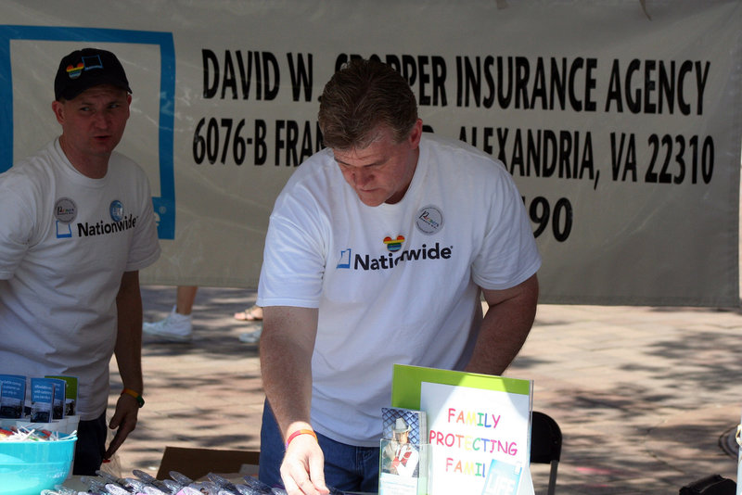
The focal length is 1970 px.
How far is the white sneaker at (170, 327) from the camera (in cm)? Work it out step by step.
Edge pixels: (142, 325), (192, 325)
Actual size parallel to the image plane ~ 35.9 cm
Size in the image = 192 - 142 = 50 px
Distance = focal length * actual size / size in the image = 1970 * 35.9 / 50 = 1414.5 cm
